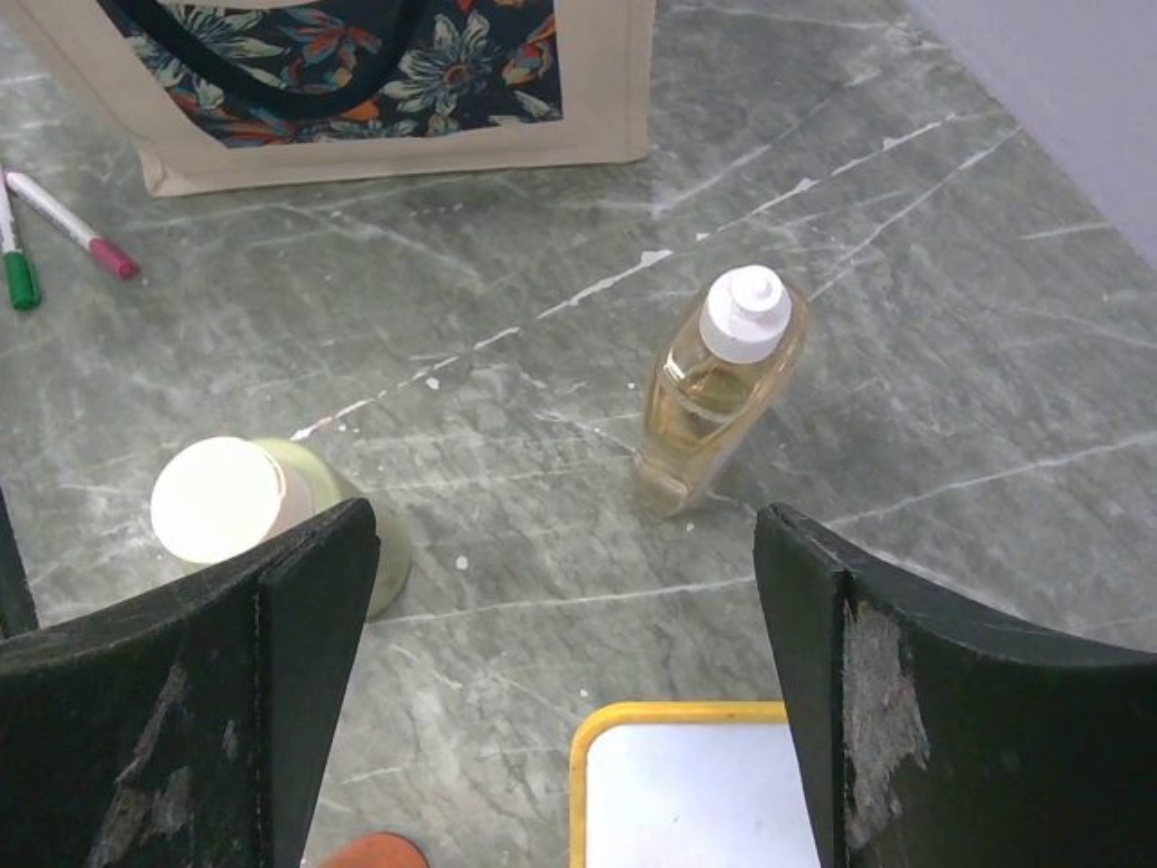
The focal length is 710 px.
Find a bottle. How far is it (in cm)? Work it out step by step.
Pixel: (729, 360)
Edge pixels: (658, 352), (754, 420)
Span in the image = sqrt((754 - 658)^2 + (420 - 352)^2) = 118 px
True span: about 4.7 cm
Depth = focal length * true span / span in the image = 710 * 4.7 / 118 = 28.3 cm
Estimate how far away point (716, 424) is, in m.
0.278
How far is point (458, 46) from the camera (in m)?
0.405
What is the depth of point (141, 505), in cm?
41.4
